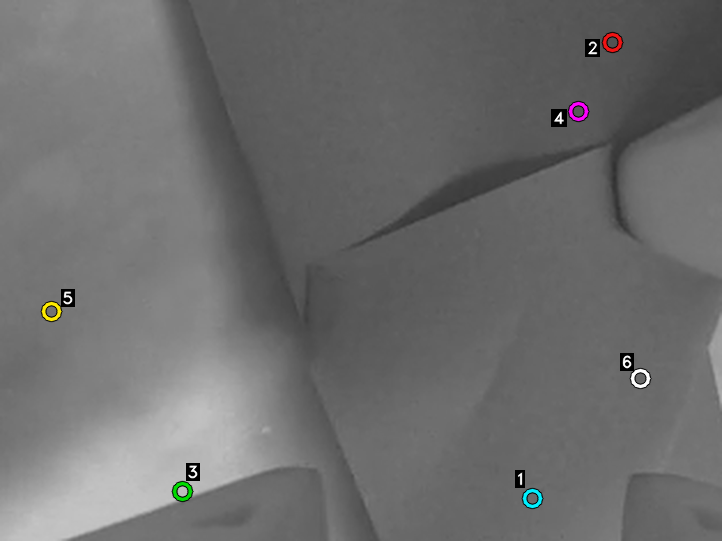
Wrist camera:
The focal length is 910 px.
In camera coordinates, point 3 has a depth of 14.3 centimeters.
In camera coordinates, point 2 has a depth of 14.2 centimeters.
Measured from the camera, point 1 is 15.0 centimeters away.
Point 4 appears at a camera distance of 14.3 centimeters.
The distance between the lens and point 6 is 15.1 centimeters.
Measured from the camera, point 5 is 13.4 centimeters away.
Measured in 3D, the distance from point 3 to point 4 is 8.5 centimeters.
